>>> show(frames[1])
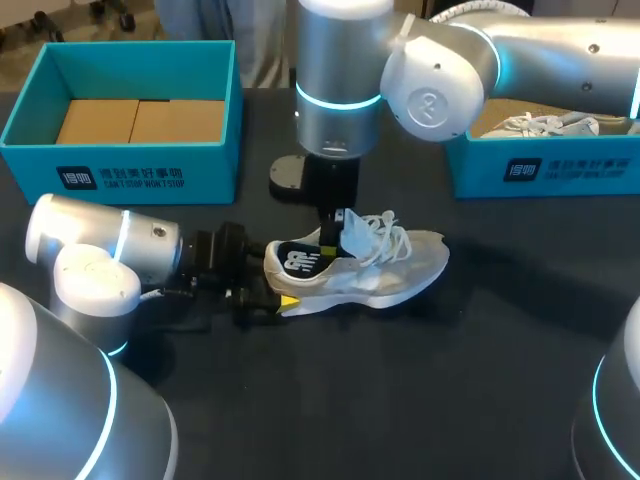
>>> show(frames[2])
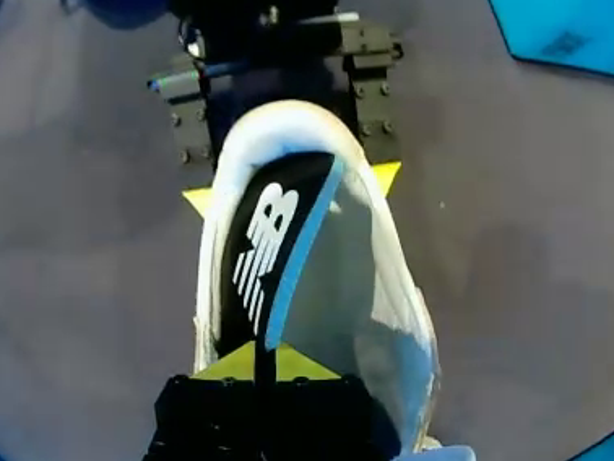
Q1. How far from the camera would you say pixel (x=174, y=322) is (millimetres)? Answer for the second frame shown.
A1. Around 227 mm.

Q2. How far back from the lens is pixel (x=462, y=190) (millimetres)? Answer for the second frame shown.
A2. Around 227 mm.

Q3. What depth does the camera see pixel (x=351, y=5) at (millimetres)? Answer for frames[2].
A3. Around 226 mm.

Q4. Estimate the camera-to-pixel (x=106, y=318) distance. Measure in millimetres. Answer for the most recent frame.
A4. Around 228 mm.

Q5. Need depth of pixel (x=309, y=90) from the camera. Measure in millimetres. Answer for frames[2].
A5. Around 227 mm.

